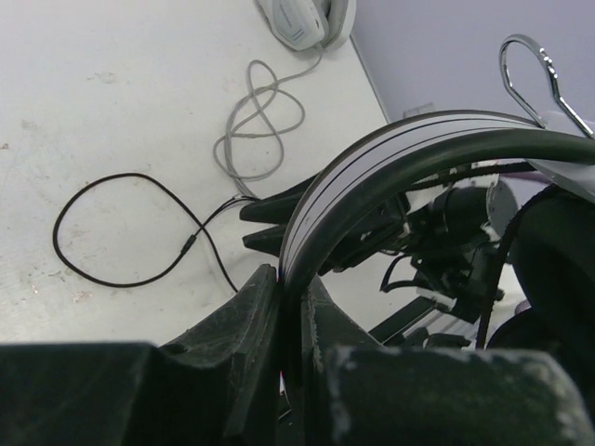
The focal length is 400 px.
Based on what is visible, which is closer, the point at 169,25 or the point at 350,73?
the point at 169,25

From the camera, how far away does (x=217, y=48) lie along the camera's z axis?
660mm

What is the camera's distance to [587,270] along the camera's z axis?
13.6 cm

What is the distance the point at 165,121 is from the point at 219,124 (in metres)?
0.084

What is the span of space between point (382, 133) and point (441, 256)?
0.290 m

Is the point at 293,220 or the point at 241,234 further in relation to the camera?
the point at 241,234

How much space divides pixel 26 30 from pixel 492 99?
2.391 ft

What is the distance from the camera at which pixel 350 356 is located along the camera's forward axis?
3.4 centimetres

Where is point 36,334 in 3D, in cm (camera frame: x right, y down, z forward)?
(-28.3, 12.0, 43.5)

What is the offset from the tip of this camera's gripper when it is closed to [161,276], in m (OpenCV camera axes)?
(-0.172, 0.050, 0.369)

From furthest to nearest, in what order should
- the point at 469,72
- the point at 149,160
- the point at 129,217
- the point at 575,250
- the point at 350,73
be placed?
the point at 350,73, the point at 469,72, the point at 149,160, the point at 129,217, the point at 575,250

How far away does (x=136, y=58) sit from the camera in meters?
0.581

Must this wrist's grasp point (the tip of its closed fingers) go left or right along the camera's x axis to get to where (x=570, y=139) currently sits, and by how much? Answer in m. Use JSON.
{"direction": "right", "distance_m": 0.073}

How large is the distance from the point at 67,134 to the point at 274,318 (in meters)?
0.512

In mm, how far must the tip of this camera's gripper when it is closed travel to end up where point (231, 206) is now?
461

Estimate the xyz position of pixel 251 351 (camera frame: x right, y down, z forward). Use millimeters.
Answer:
(-8, 23, 73)

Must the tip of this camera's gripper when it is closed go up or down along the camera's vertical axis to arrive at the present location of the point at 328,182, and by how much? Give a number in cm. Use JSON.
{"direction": "up", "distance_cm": 3.1}

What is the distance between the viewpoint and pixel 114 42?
0.571m

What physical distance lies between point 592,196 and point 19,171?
0.541m

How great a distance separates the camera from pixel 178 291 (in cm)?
52.7

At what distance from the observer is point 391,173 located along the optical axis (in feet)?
0.329

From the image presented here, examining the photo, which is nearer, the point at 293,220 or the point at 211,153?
the point at 293,220

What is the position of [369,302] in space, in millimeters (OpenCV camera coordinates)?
(125, 138, 694)

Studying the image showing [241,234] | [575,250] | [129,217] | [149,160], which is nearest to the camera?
[575,250]

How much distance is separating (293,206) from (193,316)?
0.890 ft

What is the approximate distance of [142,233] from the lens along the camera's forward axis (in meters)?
0.522

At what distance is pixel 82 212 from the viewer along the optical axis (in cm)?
49.1
